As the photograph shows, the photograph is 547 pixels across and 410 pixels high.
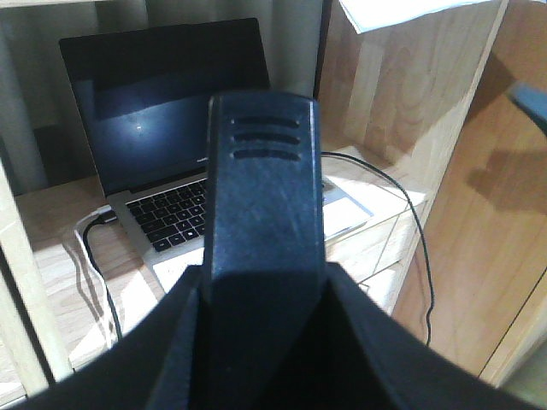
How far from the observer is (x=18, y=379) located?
0.394 meters

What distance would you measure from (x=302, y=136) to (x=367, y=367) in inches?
2.26

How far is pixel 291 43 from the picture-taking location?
851 millimetres

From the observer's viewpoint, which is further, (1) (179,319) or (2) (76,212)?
(2) (76,212)

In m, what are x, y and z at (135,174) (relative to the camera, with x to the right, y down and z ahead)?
(-0.194, -0.017, 0.635)

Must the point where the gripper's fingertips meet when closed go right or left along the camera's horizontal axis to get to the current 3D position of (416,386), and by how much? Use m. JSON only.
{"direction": "right", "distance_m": 0.022}

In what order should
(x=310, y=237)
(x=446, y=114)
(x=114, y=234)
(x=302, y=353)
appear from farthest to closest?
(x=446, y=114) > (x=114, y=234) > (x=310, y=237) > (x=302, y=353)

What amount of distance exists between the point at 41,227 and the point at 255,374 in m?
0.585

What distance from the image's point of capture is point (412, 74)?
2.223 ft

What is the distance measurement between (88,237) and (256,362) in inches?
21.19

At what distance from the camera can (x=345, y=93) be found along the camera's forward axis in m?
0.823

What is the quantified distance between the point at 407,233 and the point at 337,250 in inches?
7.36

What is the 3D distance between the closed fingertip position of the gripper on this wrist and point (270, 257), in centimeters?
2.9

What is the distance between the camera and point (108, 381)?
0.062 meters

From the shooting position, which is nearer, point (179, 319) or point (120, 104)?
point (179, 319)

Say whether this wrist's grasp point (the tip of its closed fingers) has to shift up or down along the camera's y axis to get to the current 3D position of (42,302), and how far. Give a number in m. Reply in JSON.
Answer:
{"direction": "down", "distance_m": 0.072}

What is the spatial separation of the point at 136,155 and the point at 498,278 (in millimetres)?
635

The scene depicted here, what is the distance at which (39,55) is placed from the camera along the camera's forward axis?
61.2 cm

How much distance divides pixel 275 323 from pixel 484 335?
860 mm

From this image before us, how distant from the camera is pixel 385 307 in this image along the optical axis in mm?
850

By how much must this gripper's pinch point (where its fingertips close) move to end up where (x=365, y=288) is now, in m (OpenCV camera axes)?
(0.180, 0.152, 0.630)

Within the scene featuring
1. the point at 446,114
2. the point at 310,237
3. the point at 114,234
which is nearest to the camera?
the point at 310,237

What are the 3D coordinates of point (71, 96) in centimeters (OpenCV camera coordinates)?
(-30.1, -14.1, 66.1)

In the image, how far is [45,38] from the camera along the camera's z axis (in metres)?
0.604

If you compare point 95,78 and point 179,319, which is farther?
point 95,78

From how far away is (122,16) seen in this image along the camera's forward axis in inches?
25.37

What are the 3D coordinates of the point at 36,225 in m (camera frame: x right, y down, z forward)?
(-0.314, 0.054, 0.584)
